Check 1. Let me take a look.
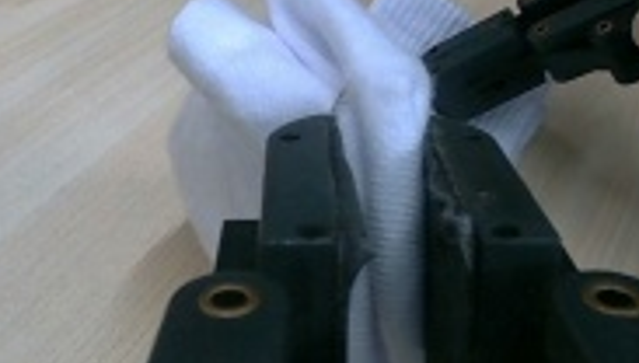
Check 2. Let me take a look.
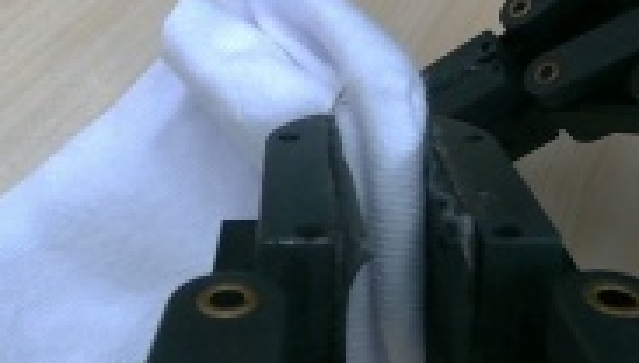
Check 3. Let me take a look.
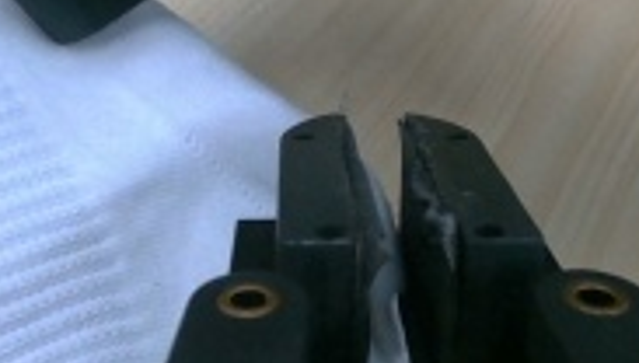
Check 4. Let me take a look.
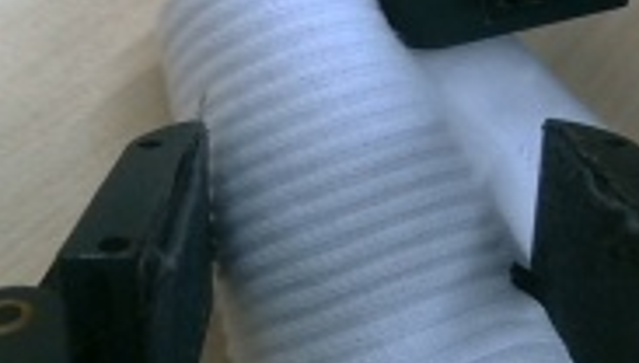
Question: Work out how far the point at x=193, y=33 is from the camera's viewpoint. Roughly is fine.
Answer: approx. 11 centimeters

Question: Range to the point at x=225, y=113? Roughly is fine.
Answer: approx. 10 centimeters

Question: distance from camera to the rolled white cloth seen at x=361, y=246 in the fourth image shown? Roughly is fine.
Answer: approx. 10 centimeters

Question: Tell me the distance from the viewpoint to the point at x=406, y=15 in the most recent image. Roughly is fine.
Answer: approx. 11 centimeters

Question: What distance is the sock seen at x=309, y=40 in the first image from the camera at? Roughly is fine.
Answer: approx. 13 centimeters

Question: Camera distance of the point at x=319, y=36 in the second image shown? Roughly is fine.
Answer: approx. 12 centimeters

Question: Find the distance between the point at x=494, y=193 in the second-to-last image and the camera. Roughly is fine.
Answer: approx. 8 centimeters

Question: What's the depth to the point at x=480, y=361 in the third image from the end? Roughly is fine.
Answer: approx. 8 centimeters

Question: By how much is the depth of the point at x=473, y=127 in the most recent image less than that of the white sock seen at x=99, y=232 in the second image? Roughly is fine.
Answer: 6 centimeters

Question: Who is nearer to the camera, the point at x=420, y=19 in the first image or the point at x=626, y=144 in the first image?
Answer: the point at x=420, y=19 in the first image

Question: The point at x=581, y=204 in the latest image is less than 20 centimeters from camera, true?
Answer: yes

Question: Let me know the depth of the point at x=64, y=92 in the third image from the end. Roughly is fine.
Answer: approx. 18 centimeters

